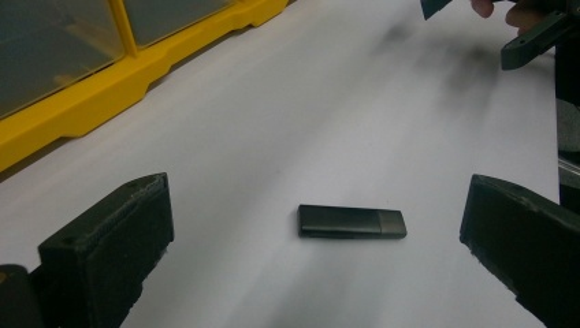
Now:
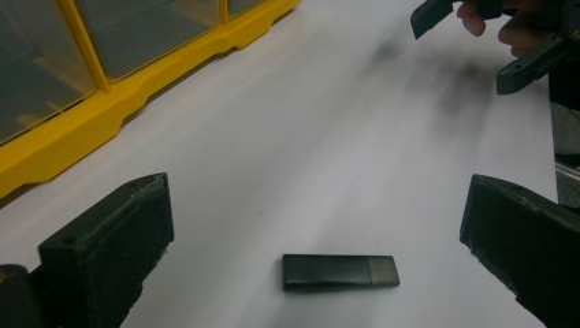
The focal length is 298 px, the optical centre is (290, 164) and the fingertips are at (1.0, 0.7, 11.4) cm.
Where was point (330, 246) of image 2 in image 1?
[343, 200]
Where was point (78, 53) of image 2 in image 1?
[112, 19]
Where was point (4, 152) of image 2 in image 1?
[41, 107]
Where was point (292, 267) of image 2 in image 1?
[307, 215]
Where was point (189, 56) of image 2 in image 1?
[210, 29]
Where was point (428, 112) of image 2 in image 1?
[435, 91]
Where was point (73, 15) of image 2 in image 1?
out of view
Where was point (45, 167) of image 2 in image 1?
[79, 123]
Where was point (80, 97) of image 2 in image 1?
[110, 61]
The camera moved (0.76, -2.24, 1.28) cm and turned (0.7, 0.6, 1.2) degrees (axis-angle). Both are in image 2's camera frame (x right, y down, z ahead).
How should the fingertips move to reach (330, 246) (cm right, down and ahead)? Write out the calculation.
In image 1: (343, 200)
Lens distortion: small
Without the rotation = (343, 200) rotated by (-0.7, -0.6, -1.2) degrees = (341, 203)
Shift in y = 203 - 246 = -43 px
Pixels from centre = 203 - 164 = 39 px
Depth = (focal length * move down - pixels from centre * move ahead) / shift = (298 * (-2.24) - 39 * 1.28) / (-43) = (-667.52 - 49.92) / (-43) = -717.44 / (-43) = 16.7 cm
Right of the camera = (x - centre x) * depth / focal length = (330 - 290) * 16.7 / 298 = 2.2 cm
Down from the camera = (y - centre y) * depth / focal length = (246 - 164) * 16.7 / 298 = 4.6 cm
From the fingertips = (right, down, depth) - fingertips = (2.2, 4.6, 16.7) - (1.0, 0.7, 11.4) = (1.2, 3.9, 5.3) cm
Is that point where the fingertips would close? no
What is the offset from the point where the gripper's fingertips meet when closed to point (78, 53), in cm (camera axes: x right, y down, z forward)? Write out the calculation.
In image 1: (112, 19)
Lens distortion: small
Without the rotation = (112, 19) rotated by (-0.7, -0.6, -1.2) degrees = (106, 26)
Shift in x = 106 - 78 = 28 px
Pixels from centre = 106 - 290 = -184 px
Depth = (focal length * move right - pixels from centre * move ahead) / shift = (298 * 0.76 - (-184) * 1.28) / 28 = (226.48 - (-235.52)) / 28 = 462 / 28 = 16.5 cm
Right of the camera ~ -11.9 cm
Down from the camera ~ -6.2 cm
From the fingertips = (right, down, depth) - fingertips = (-11.9, -6.2, 16.5) - (1.0, 0.7, 11.4) = (-12.9, -6.9, 5.1) cm
Is that point where the fingertips would close? no
